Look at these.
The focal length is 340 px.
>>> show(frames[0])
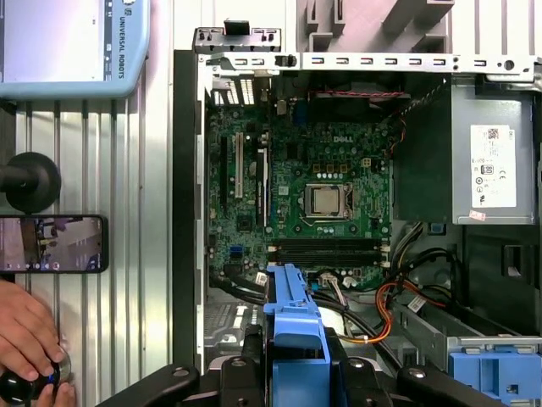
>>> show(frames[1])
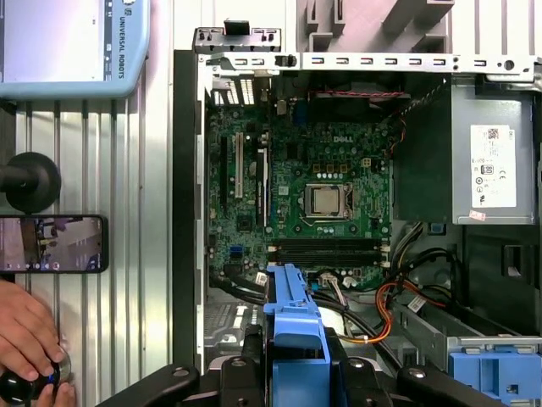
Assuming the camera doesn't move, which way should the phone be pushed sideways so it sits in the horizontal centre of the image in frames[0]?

right

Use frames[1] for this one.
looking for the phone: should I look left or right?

left

